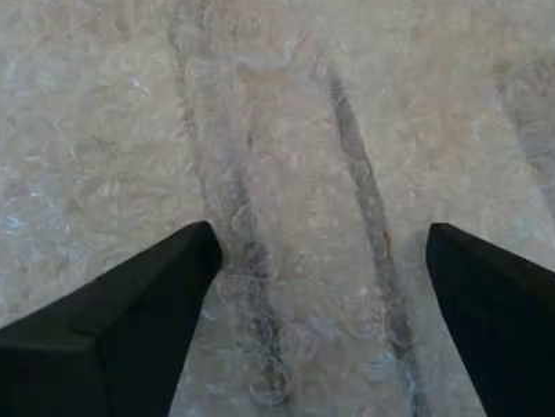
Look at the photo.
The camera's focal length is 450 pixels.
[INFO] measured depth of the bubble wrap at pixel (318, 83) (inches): 4.8
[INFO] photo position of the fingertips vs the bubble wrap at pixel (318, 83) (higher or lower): lower
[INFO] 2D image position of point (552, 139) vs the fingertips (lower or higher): higher
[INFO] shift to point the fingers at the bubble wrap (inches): left by 0.0 / up by 1.4
